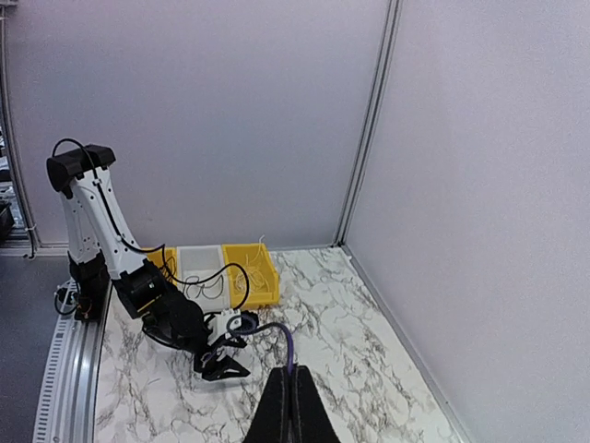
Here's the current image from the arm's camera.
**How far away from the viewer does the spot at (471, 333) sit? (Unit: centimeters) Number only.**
54.3

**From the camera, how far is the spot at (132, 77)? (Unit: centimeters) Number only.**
67.4

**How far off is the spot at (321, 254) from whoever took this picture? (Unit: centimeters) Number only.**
99.9

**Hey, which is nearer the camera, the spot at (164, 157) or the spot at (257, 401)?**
spot at (257, 401)

